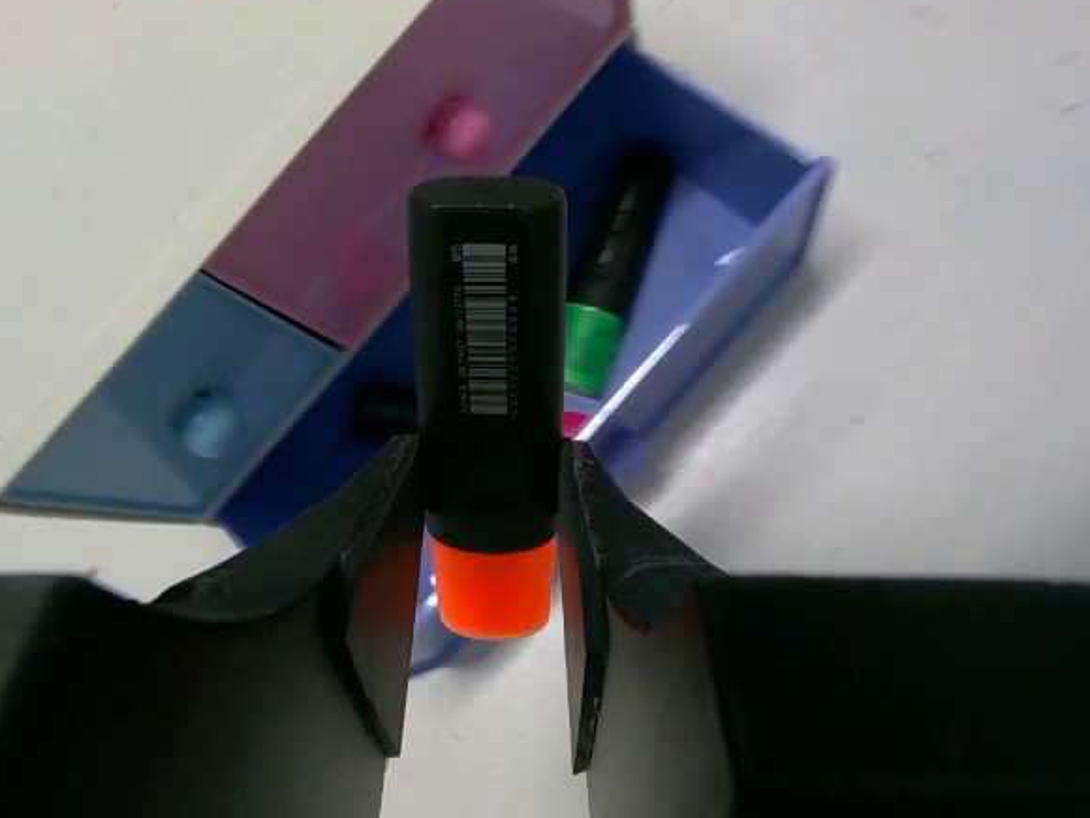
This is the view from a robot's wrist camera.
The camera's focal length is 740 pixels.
Measured side to side, is the green-capped highlighter seen at [602, 290] larger than 0.067 metres? True or false?
false

the depth at the green-capped highlighter seen at [602, 290]? Round it.
0.30 metres

Does a 0.01 metres opening suffice to grasp the orange-capped highlighter seen at [485, 235] across its width? True or false?
false

Length of the green-capped highlighter seen at [602, 290]? Round it.
0.11 metres

Along the viewing direction, how far away is the orange-capped highlighter seen at [485, 235]? Round it.
0.11 metres

Say the depth of the pink drawer seen at [465, 93]. Round it.
0.21 metres

